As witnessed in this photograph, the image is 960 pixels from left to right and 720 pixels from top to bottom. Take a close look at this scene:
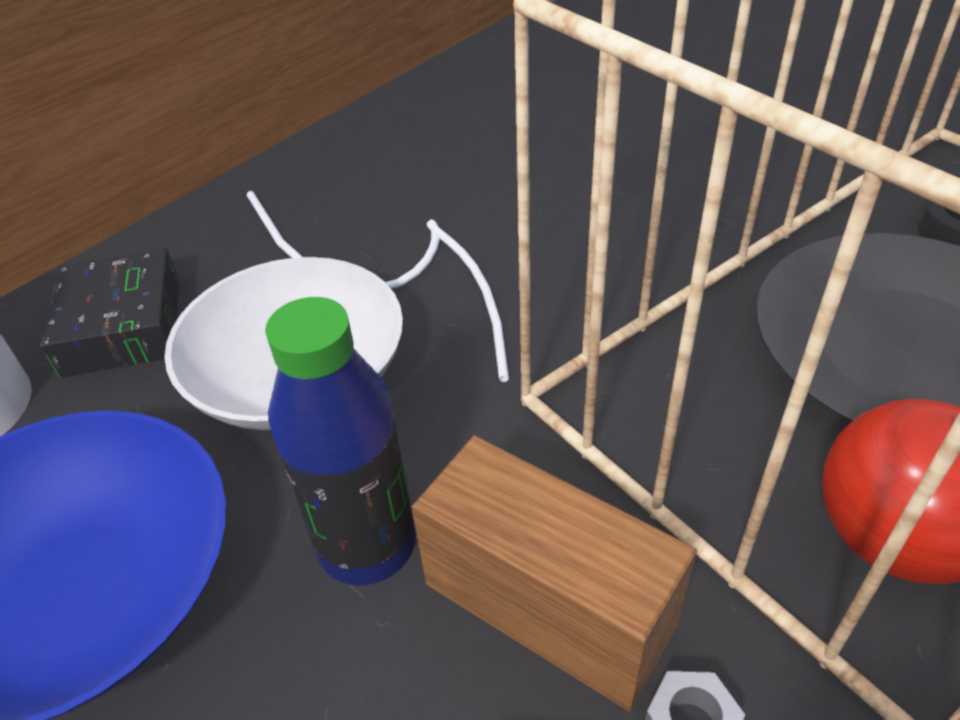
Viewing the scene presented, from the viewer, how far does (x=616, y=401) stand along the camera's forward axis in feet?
1.477

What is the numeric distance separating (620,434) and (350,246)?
0.239 metres

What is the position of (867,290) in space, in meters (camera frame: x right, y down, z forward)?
(0.237, -0.042, 0.498)

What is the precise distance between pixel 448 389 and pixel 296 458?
15.9 cm

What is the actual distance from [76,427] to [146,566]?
81 millimetres

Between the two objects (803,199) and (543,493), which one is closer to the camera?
(543,493)

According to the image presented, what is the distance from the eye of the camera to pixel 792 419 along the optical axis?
28.5cm

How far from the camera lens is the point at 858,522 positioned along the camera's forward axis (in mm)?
341

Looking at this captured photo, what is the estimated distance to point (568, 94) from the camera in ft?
2.282

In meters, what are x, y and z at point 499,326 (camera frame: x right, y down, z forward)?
(0.012, -0.020, 0.490)

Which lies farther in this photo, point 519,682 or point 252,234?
point 252,234

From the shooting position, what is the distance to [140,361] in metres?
0.488

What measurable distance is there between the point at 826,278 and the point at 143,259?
1.396 feet

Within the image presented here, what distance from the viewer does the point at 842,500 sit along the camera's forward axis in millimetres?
348

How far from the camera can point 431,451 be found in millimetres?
432

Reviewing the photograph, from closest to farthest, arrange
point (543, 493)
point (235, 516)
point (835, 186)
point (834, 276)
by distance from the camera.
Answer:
point (834, 276), point (543, 493), point (235, 516), point (835, 186)

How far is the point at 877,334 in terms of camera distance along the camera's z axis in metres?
0.471
